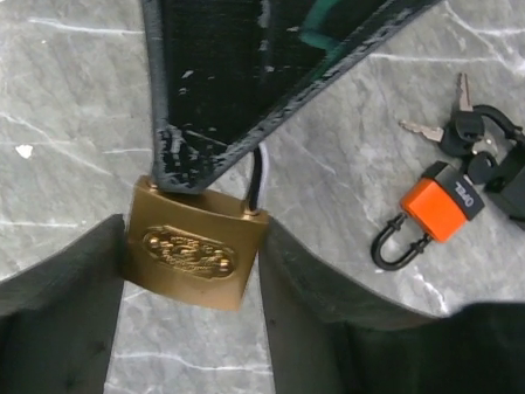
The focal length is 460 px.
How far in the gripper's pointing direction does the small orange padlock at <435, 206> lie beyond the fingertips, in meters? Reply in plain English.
The approach depth from the fingertips to the small orange padlock at <435, 206> is about 0.105 m.
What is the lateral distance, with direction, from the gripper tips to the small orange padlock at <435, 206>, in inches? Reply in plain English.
Measured left/right from the fingertips, the small orange padlock at <435, 206> sits 6.4 in right.
